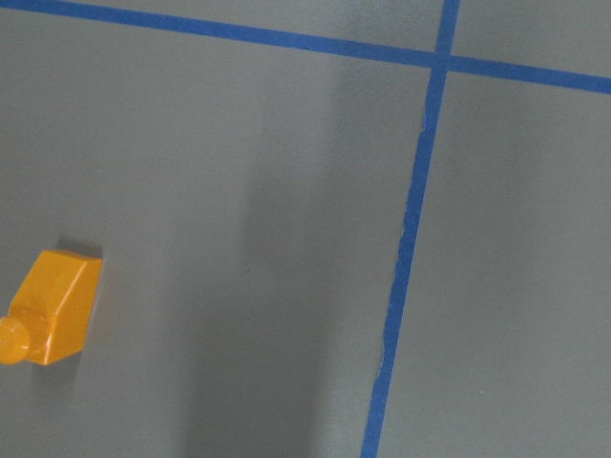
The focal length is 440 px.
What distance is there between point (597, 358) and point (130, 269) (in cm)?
30.2

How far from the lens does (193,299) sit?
0.291 m

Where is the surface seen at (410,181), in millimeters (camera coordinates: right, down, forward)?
(66, -29, 281)

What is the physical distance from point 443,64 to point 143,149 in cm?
20.3

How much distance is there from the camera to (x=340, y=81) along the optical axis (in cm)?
28.5

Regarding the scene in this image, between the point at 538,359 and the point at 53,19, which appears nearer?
the point at 538,359

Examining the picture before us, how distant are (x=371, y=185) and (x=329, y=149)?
3.6cm

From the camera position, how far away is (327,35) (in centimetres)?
28.6

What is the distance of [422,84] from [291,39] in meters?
0.089

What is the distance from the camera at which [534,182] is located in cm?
27.5

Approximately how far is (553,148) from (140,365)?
0.983 ft

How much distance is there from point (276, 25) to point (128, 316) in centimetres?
21.6

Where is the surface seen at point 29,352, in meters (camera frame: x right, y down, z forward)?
(-0.158, 0.071, 0.250)

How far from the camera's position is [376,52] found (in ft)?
0.929

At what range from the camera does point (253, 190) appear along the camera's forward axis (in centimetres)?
28.9

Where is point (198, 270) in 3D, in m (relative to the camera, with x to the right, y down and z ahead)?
(-0.072, 0.028, 0.291)

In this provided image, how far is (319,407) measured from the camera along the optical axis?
284 millimetres

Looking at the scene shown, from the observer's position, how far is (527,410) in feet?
0.898

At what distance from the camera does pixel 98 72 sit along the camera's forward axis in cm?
29.8

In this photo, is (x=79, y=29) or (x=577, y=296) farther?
(x=79, y=29)
